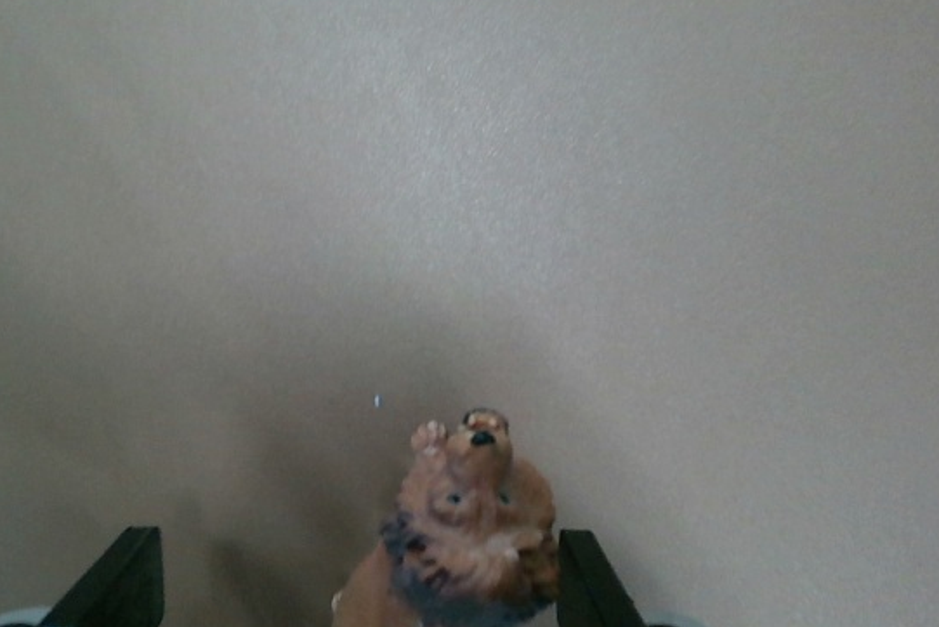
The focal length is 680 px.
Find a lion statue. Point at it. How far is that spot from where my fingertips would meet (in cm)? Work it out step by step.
Where the fingertips would meet: pixel (362, 545), depth: about 16.4 cm
Lion statue: pixel (459, 570), depth: about 13.2 cm
Ahead = object depth - fingertip depth = 13.2 - 16.4 = -3.2 cm
Right of the fingertips: about 2.1 cm
Down from the fingertips: about -0.7 cm
Straight-line distance = sqrt(ahead^2 + right^2 + down^2) = sqrt((-3.2)^2 + 2.1^2 + (-0.7)^2) = 3.9 cm
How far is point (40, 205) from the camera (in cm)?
19.1
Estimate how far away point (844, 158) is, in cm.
17.8
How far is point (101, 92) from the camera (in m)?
0.19
